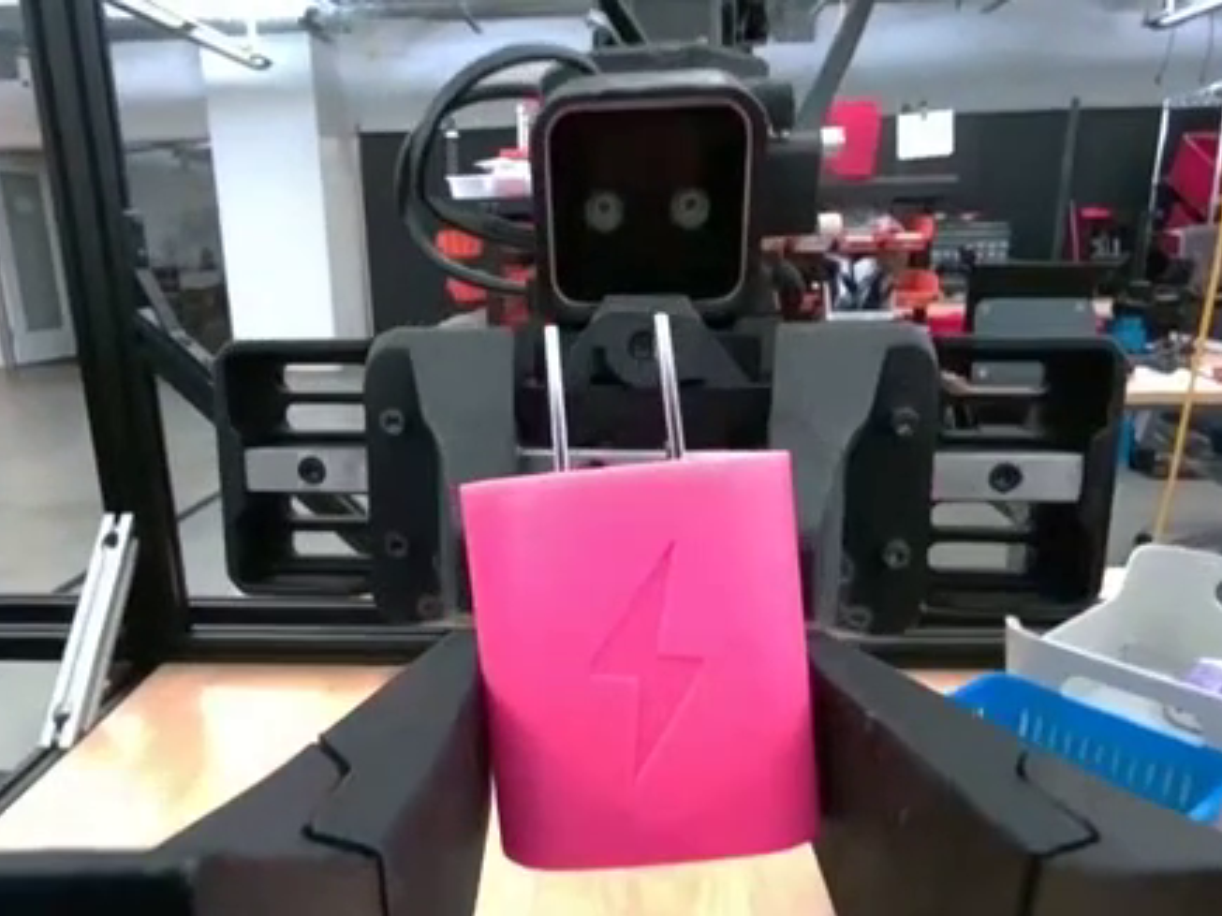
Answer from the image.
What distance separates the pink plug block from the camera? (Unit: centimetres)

8.5

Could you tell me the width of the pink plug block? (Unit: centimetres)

3.1

